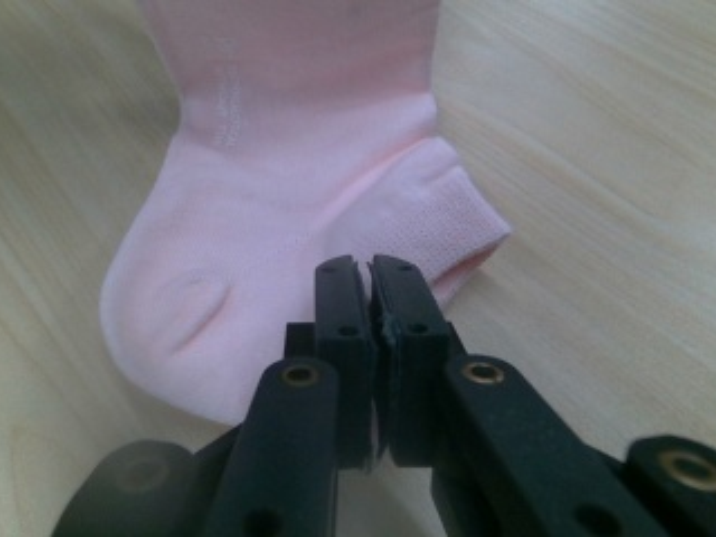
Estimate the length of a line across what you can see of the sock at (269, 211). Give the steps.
Real size: about 8.9 cm
Opposite edges: (142, 211), (493, 211)
Apparent size = 493 - 142 = 351 px
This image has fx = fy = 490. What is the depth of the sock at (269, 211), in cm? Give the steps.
Depth = focal length * real size / apparent size = 490 * 8.9 / 351 = 12.4 cm
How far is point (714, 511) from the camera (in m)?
0.047
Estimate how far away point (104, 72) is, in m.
0.178
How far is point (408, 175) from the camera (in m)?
0.113
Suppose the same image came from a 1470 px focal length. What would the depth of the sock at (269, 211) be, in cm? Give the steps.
Depth = focal length * real size / apparent size = 1470 * 8.9 / 351 = 37.3 cm
